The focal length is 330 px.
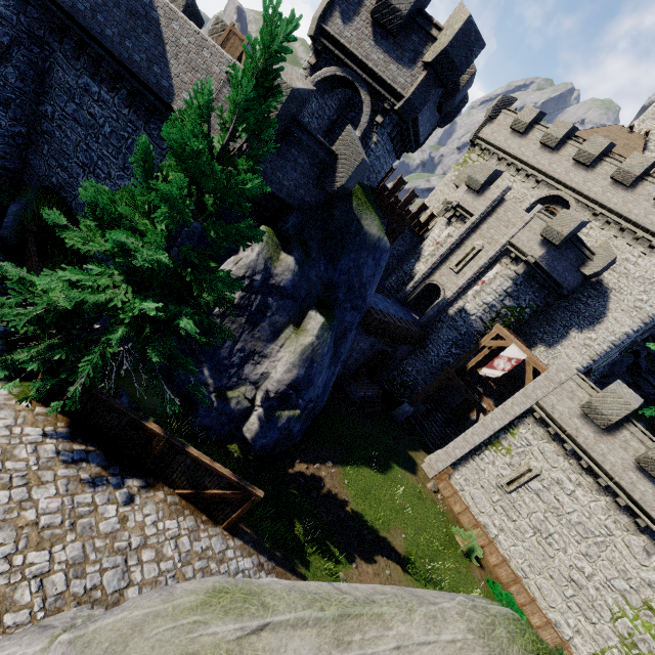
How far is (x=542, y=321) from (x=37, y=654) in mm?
28665

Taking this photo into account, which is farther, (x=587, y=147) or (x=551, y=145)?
(x=551, y=145)

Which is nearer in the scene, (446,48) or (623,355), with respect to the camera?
(446,48)

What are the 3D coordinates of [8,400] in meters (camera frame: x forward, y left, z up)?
(7.74, 7.54, -1.73)

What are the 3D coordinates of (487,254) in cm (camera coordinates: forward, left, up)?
(2330, -1139, 521)

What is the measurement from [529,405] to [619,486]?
5047 millimetres

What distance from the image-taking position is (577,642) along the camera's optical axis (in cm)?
1638

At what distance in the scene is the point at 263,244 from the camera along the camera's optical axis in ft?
40.6

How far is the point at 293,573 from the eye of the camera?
10.8 meters

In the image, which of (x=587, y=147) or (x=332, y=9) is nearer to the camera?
(x=332, y=9)

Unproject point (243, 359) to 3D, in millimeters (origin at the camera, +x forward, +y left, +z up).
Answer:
(12945, 3337, -1274)

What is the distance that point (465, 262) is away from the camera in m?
24.5

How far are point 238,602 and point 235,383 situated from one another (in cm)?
1026

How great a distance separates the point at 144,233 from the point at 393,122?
1176cm

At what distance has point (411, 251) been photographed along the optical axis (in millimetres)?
28500

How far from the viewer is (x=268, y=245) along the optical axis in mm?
12500

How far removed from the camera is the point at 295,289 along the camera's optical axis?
13.2m

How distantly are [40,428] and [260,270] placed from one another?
7.75 meters

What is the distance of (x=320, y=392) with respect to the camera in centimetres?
1531

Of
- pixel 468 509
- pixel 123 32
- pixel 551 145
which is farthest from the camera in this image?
pixel 551 145

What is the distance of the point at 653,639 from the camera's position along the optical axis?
48.7ft

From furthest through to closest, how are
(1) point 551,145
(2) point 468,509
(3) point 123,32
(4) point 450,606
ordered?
(1) point 551,145
(2) point 468,509
(3) point 123,32
(4) point 450,606

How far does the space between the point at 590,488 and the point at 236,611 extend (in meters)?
20.6
